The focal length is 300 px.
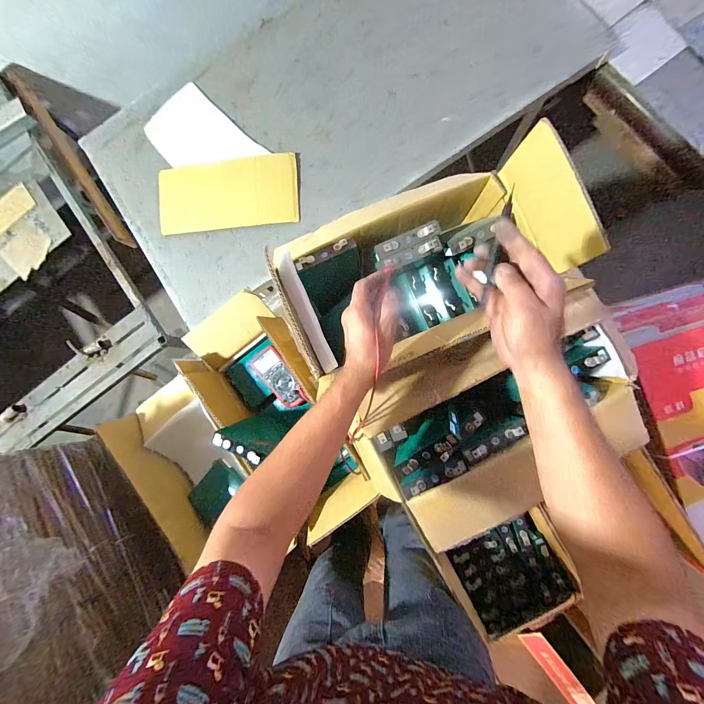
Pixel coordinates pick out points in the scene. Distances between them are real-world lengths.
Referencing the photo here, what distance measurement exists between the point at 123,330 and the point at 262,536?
2.736 ft

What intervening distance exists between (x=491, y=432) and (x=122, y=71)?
1896 millimetres

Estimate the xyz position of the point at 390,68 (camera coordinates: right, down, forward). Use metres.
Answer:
(0.121, -0.881, 0.933)

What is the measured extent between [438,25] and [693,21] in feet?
2.420

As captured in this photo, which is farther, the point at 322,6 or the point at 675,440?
the point at 322,6

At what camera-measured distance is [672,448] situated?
0.743 metres

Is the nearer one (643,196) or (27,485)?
(27,485)

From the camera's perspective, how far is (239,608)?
0.806ft

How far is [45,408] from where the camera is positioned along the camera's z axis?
2.881 feet

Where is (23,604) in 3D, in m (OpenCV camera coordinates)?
(-0.564, 0.434, 0.516)

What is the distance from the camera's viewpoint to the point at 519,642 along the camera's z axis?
4.059ft

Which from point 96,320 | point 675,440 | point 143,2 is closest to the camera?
point 675,440

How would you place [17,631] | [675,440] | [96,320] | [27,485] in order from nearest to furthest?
[17,631]
[27,485]
[675,440]
[96,320]

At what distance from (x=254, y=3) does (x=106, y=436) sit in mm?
1876

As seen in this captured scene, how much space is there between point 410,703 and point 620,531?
9.63 inches

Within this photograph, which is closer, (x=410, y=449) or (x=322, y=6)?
(x=410, y=449)

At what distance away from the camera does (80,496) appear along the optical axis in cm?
69.9

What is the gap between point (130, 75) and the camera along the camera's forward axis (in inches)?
49.30

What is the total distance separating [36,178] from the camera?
0.942m

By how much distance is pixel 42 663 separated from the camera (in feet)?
1.651

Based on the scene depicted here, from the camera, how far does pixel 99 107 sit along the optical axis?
1302 mm

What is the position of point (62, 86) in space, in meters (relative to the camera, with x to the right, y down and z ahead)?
(-1.140, -1.045, 1.181)

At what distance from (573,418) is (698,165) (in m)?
1.157
